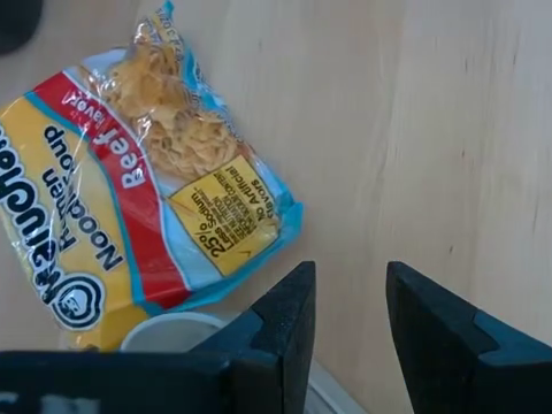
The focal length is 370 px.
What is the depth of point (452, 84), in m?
0.18
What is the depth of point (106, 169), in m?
0.15
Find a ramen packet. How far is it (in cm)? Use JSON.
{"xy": [148, 212], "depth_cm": 15.3}
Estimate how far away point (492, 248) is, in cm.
17.5
